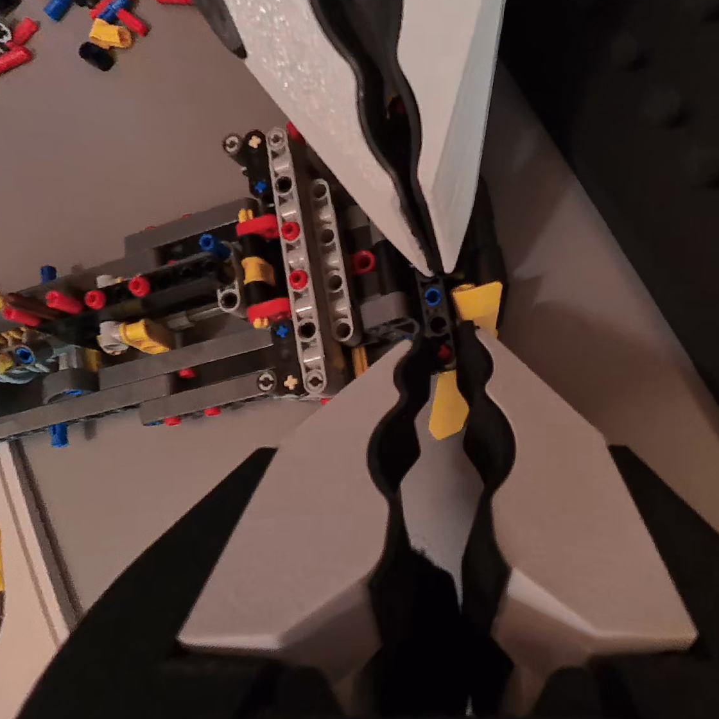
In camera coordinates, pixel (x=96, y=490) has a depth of 21.2 cm.
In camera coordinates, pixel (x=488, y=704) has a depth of 14.3 cm.
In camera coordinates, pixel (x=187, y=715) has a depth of 5.7 cm.
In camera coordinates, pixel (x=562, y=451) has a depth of 8.9 cm.
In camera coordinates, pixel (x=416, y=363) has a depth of 12.7 cm.
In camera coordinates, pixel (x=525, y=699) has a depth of 13.2 cm.
